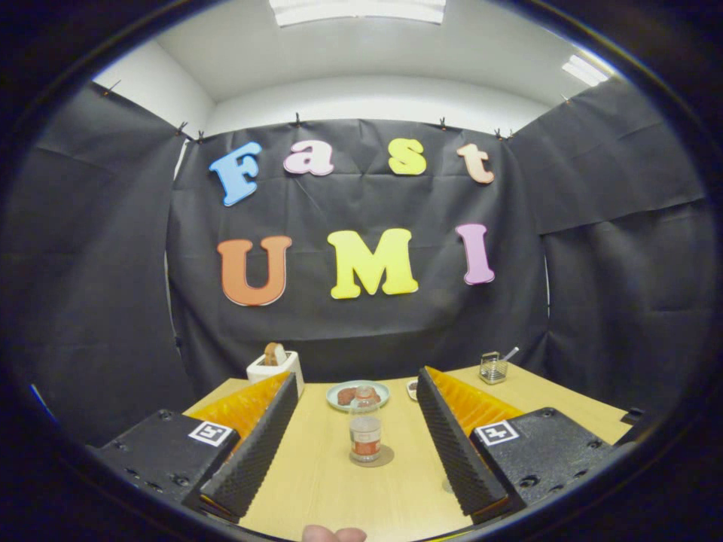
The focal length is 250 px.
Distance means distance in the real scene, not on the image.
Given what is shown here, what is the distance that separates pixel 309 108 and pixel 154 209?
3.747ft

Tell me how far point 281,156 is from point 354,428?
49.76 inches

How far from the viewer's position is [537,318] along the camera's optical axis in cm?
100.2

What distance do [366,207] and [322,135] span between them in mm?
554

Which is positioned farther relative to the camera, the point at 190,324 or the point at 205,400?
the point at 190,324

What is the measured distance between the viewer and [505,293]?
40.46 inches

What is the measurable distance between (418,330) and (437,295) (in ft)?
0.59

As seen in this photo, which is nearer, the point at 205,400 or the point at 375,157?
the point at 205,400

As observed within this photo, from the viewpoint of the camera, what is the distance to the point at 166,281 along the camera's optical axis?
0.84 metres

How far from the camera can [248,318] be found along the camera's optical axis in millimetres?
882

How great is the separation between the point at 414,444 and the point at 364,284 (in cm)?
67.8

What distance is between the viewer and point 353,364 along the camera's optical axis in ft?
2.91

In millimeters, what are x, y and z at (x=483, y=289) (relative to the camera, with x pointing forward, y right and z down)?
(1013, 551, 90)

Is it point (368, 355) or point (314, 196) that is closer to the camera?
point (368, 355)

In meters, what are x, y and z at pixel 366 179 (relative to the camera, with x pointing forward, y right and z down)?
(1.072, 0.024, -0.486)

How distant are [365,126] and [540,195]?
1.06 m

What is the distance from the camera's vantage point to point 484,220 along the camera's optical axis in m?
1.07

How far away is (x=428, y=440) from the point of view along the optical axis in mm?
410

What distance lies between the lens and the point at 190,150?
38.78 inches

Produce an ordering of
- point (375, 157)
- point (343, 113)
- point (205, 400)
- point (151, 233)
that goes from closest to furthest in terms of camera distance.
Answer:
point (205, 400) → point (151, 233) → point (375, 157) → point (343, 113)

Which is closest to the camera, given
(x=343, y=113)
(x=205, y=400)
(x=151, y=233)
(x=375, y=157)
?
(x=205, y=400)

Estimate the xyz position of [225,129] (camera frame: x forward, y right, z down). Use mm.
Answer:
(1129, -846, -1044)

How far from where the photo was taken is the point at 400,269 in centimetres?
98.6
